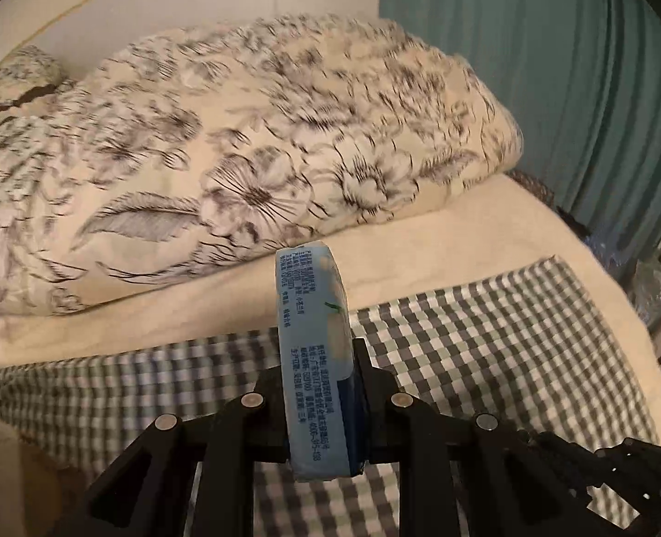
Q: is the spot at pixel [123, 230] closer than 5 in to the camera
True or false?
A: False
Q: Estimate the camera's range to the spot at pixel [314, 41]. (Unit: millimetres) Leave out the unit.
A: 365
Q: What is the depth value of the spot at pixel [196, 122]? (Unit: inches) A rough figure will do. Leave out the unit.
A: 9
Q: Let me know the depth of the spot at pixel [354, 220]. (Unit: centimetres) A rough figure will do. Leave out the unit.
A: 30
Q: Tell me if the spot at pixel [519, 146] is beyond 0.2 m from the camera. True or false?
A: True
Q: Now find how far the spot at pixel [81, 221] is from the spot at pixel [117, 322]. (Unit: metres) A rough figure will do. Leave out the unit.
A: 0.11
